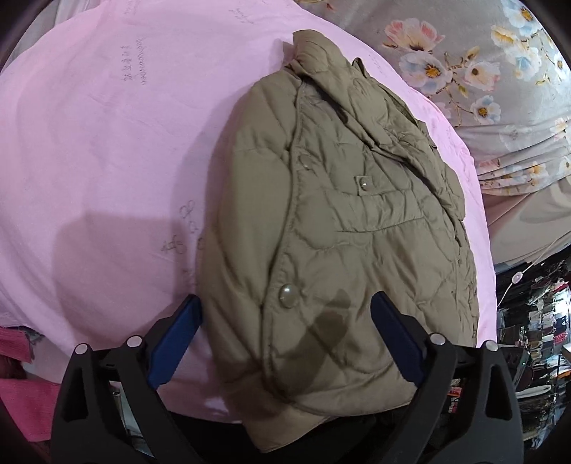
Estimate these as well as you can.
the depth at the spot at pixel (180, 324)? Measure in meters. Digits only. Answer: 0.083
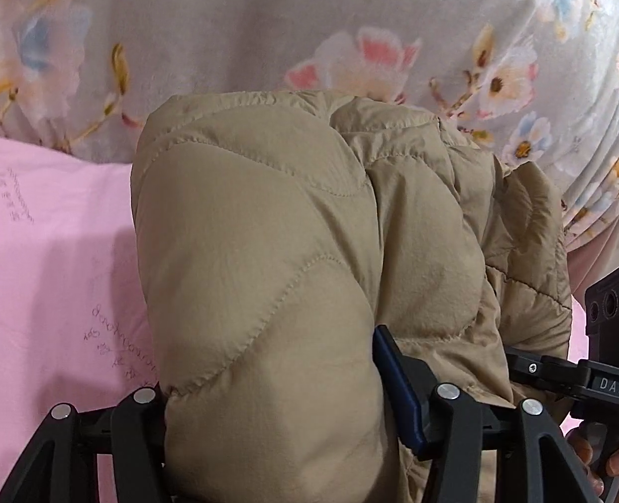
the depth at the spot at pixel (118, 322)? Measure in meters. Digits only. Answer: 0.208
